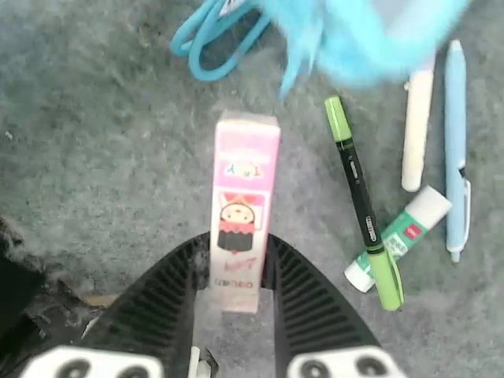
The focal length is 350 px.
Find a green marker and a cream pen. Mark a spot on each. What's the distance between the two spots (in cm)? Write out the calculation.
Green marker: at (362, 205), depth ≈ 21.9 cm
Cream pen: at (416, 126), depth ≈ 21.2 cm
Gap in the image plane ≈ 5.6 cm
Depth gap = 21.9 - 21.2 = 0.7 cm
Total distance = sqrt(gap in the image plane^2 + depth gap^2) = sqrt(5.6^2 + 0.7^2) = 5.6 cm
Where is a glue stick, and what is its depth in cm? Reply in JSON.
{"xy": [402, 235], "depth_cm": 22.9}
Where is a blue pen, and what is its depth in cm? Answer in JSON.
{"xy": [455, 149], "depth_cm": 21.9}
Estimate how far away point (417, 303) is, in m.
0.265
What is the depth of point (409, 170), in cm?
22.3
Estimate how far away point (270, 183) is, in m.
0.106
